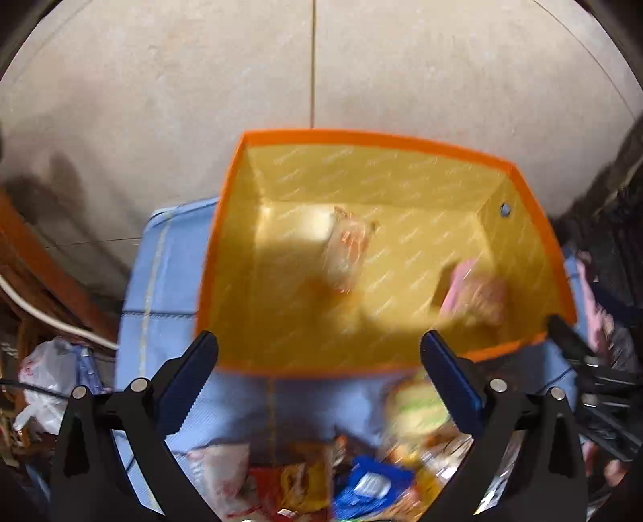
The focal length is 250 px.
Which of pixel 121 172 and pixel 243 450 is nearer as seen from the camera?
pixel 243 450

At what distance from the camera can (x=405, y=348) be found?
23.9cm

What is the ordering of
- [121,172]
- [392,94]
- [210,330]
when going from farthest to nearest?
[121,172]
[392,94]
[210,330]

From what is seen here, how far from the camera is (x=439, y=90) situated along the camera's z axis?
6.46 inches

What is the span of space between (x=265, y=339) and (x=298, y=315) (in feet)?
0.141

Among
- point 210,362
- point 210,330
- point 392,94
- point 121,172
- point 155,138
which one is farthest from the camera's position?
point 121,172

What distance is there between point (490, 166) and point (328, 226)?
8.79 inches

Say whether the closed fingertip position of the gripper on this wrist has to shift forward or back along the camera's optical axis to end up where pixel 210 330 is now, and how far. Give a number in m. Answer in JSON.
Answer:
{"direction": "forward", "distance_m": 0.020}

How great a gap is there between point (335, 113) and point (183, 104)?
0.150m

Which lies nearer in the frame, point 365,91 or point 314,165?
point 365,91

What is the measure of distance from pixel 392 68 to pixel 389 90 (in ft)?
0.074

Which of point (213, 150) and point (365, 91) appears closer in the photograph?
point (365, 91)

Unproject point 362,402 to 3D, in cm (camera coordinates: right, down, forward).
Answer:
(4.6, 14.0, 21.9)

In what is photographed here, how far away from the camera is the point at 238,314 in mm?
217

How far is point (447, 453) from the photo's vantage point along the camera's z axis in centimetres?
13.9

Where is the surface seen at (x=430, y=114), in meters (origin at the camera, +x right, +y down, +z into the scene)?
(0.111, -0.146, 0.190)

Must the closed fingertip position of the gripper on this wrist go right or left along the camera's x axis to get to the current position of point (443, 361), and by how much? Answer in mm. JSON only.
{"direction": "right", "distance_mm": 49}

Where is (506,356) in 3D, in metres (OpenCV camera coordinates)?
(0.243, 0.118, 0.230)

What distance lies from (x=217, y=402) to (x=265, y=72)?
31.8 cm

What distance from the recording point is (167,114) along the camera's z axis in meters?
0.182

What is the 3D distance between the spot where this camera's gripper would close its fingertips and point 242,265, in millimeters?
129

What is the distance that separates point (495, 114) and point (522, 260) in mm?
174

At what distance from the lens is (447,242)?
0.298m

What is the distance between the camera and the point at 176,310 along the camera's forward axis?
25.4 cm

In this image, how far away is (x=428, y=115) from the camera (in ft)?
0.629

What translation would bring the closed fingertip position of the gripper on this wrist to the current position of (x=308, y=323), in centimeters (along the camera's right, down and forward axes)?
(-0.8, 2.7, 11.9)

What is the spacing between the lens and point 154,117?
0.181 m
